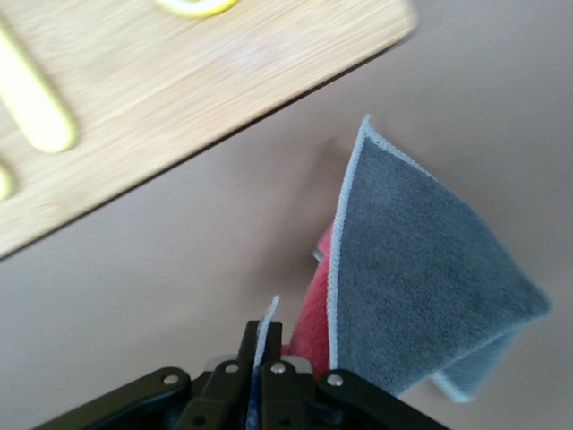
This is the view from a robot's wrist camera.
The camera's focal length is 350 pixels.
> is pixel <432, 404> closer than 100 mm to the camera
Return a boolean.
False
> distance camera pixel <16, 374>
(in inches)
Looks like 9.0 in.
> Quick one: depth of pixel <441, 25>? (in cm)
Roughly 19.1 cm from the viewpoint.
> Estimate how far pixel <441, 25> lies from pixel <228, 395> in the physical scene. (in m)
Roughly 0.209 m.
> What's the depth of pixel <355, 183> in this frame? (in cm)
The camera is 20.2 cm from pixel <355, 183>.
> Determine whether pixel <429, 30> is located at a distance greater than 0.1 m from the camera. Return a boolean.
True
